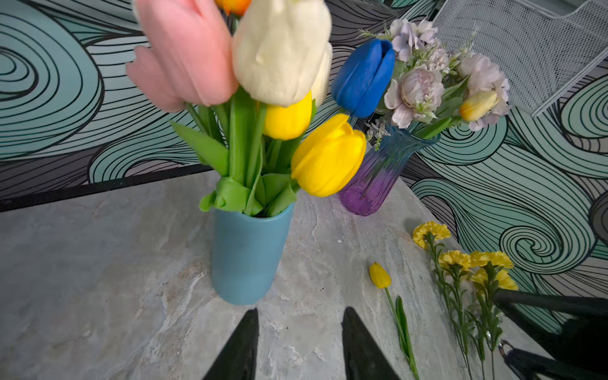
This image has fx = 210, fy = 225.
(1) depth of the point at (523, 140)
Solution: about 18.2 inches
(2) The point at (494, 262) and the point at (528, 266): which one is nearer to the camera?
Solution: the point at (494, 262)
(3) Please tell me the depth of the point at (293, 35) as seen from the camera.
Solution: about 2.8 inches
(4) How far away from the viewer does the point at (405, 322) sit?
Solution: about 14.9 inches
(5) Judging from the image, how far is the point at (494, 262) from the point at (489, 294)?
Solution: about 2.4 inches
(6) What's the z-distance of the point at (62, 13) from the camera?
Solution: about 9.8 inches
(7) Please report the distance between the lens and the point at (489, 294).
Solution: about 16.7 inches
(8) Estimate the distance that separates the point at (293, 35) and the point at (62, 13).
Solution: about 14.1 inches
